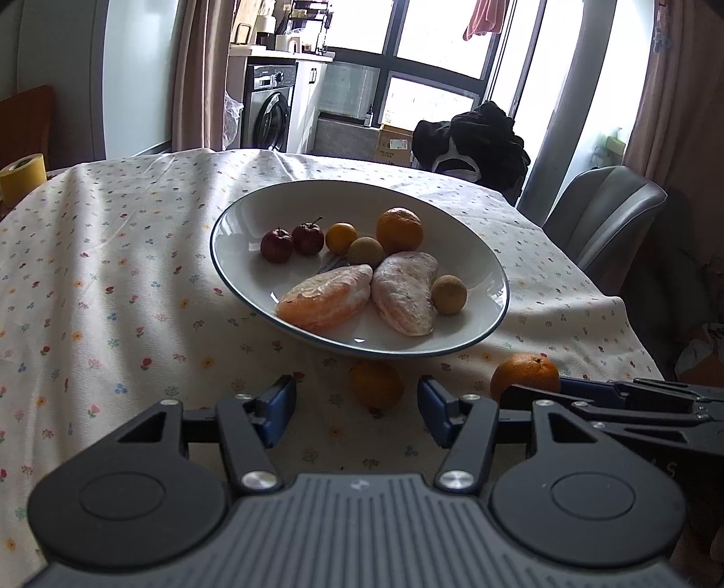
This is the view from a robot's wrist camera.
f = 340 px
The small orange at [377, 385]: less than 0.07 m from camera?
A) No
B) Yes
A
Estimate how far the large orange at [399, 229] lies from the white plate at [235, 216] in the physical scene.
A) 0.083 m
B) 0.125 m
B
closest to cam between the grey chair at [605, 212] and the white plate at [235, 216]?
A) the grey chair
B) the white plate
B
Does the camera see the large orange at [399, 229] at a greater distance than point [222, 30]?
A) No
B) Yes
A
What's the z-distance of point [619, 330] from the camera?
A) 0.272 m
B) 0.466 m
A
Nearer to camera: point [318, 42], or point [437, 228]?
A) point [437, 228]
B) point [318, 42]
A
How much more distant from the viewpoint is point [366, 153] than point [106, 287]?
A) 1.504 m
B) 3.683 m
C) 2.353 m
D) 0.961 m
C
